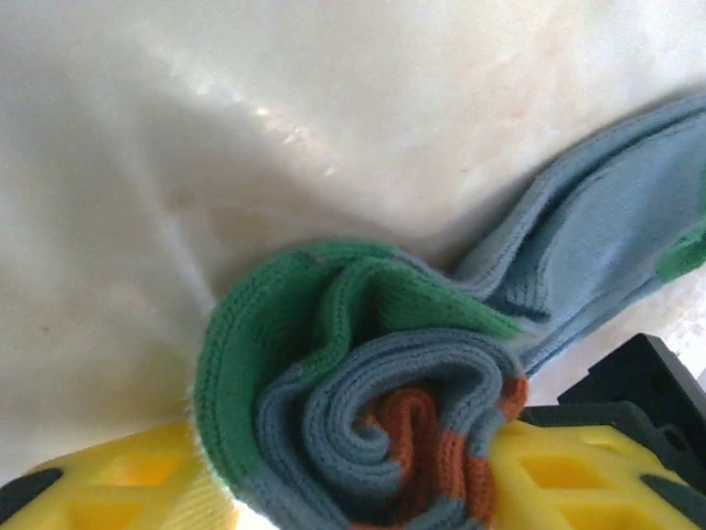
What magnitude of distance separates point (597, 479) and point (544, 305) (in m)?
0.037

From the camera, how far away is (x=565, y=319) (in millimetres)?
116

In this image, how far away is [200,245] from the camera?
6.4 centimetres

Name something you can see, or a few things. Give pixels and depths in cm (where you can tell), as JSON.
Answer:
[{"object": "green band", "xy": [254, 331]}, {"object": "blue-grey sock", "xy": [375, 387], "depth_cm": 7.0}]

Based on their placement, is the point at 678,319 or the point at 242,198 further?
the point at 678,319

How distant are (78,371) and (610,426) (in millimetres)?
124

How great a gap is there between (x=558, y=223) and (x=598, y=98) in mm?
30

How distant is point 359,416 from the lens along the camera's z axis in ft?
0.227

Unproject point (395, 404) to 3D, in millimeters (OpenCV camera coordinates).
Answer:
(8, 22, 72)

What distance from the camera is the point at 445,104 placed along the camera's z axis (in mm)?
74

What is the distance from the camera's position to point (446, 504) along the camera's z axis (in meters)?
0.065

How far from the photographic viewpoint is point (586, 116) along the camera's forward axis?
0.320ft

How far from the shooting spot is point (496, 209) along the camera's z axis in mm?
99

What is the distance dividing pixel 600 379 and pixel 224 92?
0.496 ft

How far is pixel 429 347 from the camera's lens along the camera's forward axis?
2.92 inches

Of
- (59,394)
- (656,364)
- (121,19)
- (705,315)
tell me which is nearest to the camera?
(121,19)

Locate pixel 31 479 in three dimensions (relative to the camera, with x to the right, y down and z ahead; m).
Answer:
(-0.045, 0.030, 0.061)

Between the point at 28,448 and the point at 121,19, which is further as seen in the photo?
the point at 28,448
